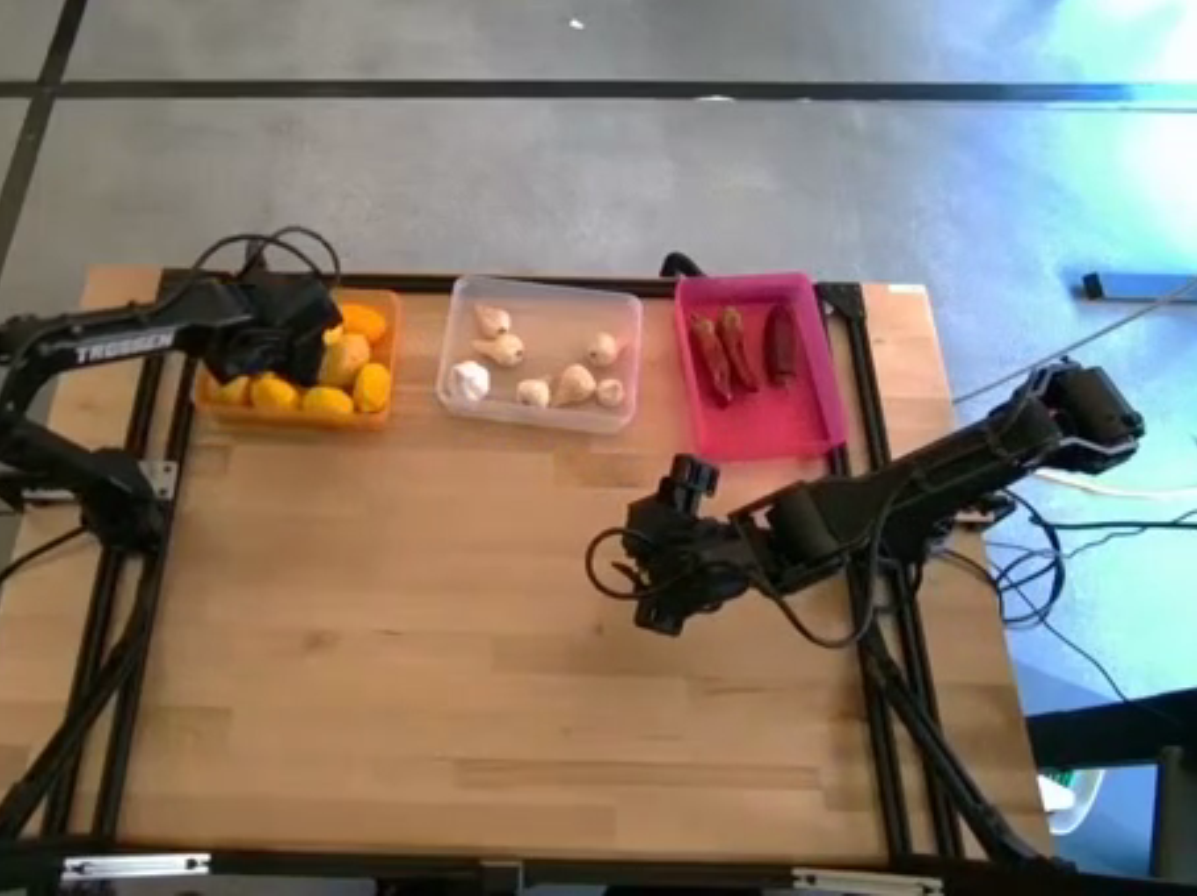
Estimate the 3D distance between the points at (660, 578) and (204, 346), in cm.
47.8
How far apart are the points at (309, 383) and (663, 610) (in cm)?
48.9
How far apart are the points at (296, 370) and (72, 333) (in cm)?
31.2
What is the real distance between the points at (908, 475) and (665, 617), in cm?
26.7
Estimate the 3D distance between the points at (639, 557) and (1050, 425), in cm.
35.2
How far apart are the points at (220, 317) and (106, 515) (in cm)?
28.2
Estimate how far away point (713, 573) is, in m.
0.691
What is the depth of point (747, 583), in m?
0.728
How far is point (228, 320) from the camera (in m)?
0.803
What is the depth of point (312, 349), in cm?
100.5
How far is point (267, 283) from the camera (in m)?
0.959
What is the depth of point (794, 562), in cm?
70.6
